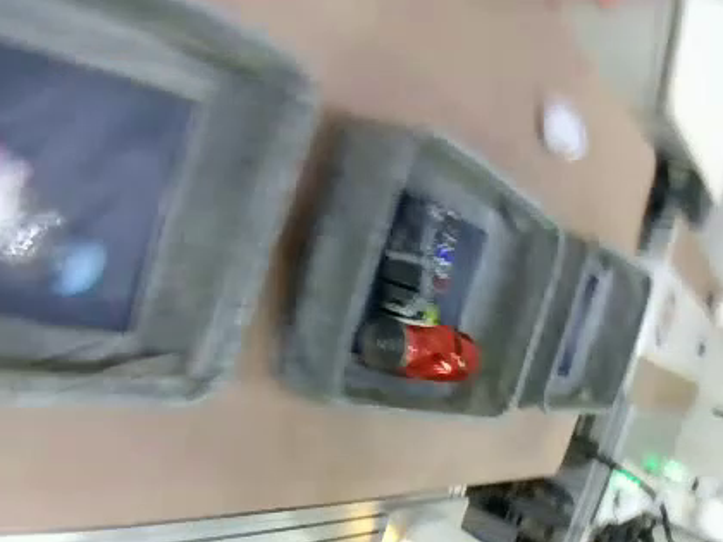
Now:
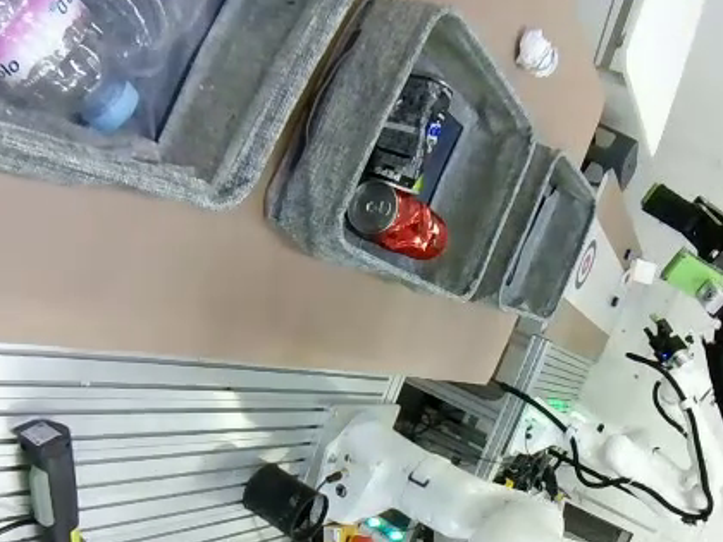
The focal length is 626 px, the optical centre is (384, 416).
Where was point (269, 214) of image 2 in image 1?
[272, 369]
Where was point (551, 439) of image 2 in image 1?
[641, 505]
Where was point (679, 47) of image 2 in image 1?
out of view
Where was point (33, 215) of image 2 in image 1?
[21, 417]
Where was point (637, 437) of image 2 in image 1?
out of view
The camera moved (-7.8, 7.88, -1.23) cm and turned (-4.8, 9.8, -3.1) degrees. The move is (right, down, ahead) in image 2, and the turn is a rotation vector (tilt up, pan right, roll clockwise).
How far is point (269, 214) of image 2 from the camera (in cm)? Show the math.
Match in image 1: (272, 369)
Lens distortion: too large to triangulate
Depth by eye ≈ 48.8 cm
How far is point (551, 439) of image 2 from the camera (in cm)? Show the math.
Match in image 1: (641, 505)
Lens distortion: too large to triangulate
Depth by eye ≈ 221.5 cm
